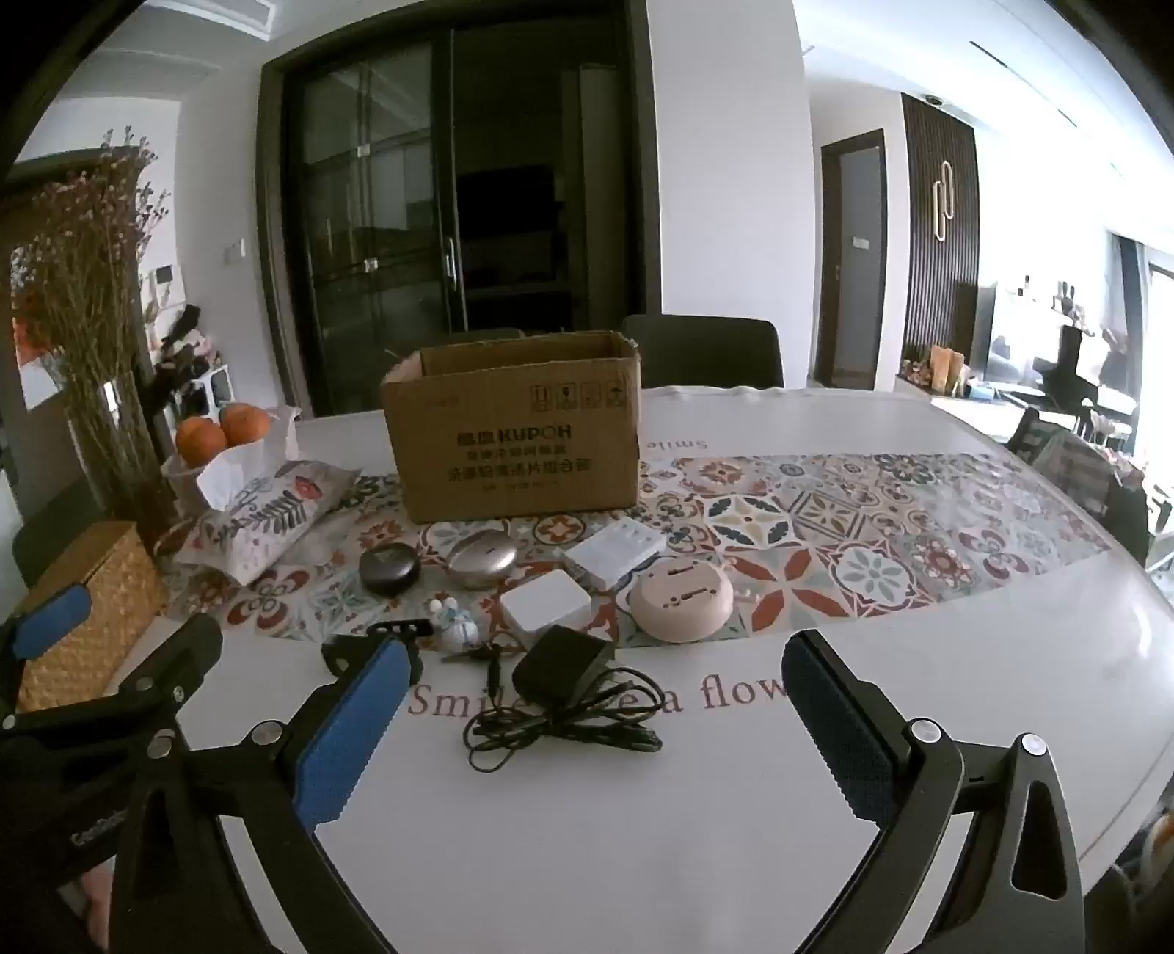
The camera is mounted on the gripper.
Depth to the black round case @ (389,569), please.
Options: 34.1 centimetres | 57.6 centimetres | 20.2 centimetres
34.1 centimetres
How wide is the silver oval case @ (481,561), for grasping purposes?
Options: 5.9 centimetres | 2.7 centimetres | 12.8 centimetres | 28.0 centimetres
5.9 centimetres
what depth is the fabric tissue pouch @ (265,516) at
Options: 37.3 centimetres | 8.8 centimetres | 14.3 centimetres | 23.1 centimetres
37.3 centimetres
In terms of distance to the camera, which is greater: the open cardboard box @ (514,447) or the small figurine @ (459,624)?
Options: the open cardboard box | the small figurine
the open cardboard box
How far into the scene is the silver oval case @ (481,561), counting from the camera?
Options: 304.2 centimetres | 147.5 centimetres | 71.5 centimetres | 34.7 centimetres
34.7 centimetres
